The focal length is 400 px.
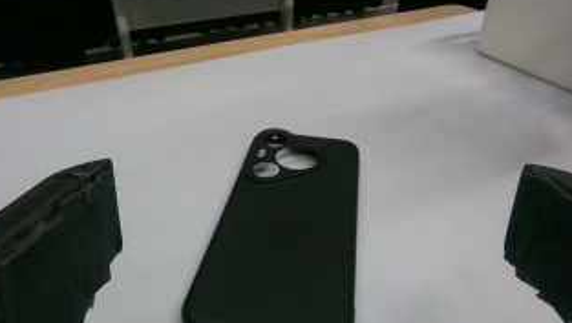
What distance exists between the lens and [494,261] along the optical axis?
8.56 inches

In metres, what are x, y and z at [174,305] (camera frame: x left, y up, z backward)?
(0.054, -0.070, -0.190)

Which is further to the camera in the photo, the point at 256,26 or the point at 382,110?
the point at 256,26

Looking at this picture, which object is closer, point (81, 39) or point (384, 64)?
point (384, 64)

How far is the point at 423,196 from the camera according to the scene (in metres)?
0.26

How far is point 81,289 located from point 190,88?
321 millimetres

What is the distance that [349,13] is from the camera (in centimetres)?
261.7

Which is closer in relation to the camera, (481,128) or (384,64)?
(481,128)

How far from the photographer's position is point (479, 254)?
0.728 feet

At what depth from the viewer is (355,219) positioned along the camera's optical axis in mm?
227

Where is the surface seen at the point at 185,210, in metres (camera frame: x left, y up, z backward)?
(0.062, -0.030, -0.242)

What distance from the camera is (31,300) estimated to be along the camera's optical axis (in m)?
0.06

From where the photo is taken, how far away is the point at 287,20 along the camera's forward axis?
6.198 feet

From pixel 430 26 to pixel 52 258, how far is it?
0.57 metres

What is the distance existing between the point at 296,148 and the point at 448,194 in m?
0.10

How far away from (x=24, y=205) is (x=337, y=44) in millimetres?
452

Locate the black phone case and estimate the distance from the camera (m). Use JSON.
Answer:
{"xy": [282, 236], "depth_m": 0.214}

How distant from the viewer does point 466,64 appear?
0.44 m
